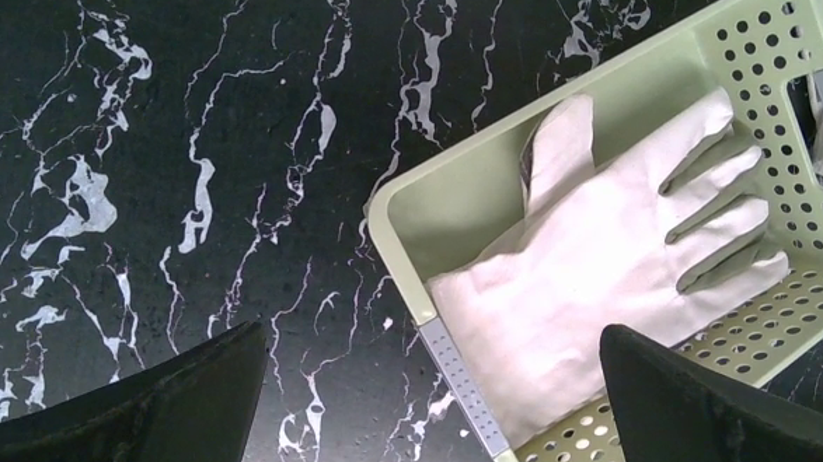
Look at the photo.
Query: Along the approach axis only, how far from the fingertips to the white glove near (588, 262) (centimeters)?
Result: 14.2
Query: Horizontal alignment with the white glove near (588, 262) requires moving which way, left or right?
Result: right
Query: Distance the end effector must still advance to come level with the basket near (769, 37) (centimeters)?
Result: 24.8
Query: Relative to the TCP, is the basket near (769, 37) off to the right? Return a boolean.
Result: true
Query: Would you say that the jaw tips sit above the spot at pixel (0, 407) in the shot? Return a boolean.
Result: true
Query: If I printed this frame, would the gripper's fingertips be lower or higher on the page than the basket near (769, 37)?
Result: lower
